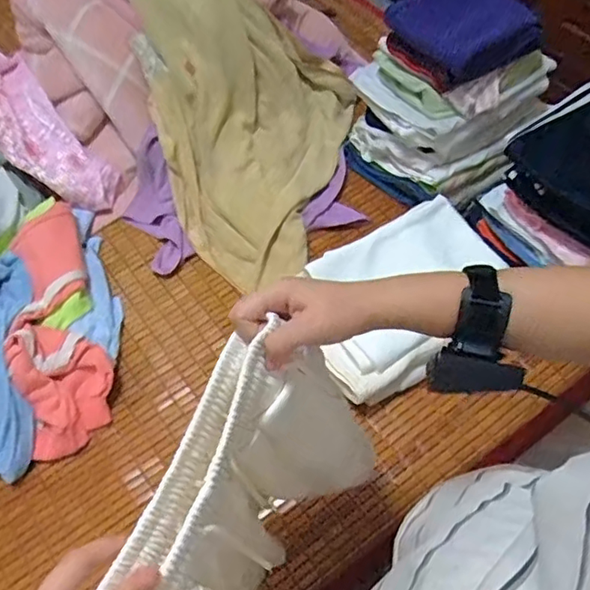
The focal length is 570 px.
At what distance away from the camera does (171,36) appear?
1.118m

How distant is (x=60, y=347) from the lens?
0.925 metres

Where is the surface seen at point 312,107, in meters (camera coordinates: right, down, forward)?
(0.039, -0.390, 1.219)

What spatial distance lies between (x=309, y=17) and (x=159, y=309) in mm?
709

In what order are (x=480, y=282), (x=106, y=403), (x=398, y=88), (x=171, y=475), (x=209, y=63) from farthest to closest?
(x=209, y=63), (x=398, y=88), (x=106, y=403), (x=480, y=282), (x=171, y=475)

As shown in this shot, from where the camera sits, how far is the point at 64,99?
3.754 ft

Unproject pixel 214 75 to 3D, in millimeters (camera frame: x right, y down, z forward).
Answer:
(-153, -421, 1137)

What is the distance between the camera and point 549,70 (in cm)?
104.7

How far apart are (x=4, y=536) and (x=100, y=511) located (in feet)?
0.458

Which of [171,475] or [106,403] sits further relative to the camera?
[106,403]

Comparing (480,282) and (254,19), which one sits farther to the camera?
(254,19)

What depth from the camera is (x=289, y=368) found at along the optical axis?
44.3cm

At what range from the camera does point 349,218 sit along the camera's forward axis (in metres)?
1.101

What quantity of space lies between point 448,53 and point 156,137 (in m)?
0.577

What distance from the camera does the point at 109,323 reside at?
3.262 ft

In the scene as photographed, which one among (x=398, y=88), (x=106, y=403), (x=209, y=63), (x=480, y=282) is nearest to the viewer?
(x=480, y=282)

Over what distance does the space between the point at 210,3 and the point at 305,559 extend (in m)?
0.983

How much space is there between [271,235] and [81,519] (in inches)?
22.10

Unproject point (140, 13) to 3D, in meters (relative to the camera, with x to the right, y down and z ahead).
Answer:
(-0.299, -0.546, 1.164)

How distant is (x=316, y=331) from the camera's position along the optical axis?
0.427m

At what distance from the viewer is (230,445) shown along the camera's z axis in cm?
38.7

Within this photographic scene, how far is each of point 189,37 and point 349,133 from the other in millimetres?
352

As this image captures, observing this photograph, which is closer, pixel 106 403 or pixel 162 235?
pixel 106 403
